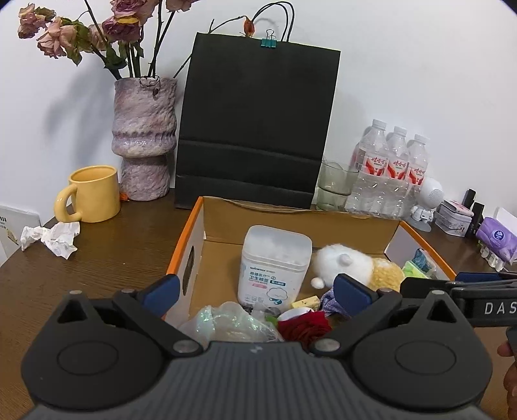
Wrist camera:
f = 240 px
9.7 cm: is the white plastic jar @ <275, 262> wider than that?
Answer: No
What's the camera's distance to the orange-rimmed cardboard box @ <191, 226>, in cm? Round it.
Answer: About 25 cm.
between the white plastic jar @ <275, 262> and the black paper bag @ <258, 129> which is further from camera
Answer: The black paper bag is the more distant one.
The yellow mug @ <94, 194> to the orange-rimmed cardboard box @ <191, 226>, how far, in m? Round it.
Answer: About 0.22 m apart.
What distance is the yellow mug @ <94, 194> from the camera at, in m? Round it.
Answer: Depth: 0.33 m.
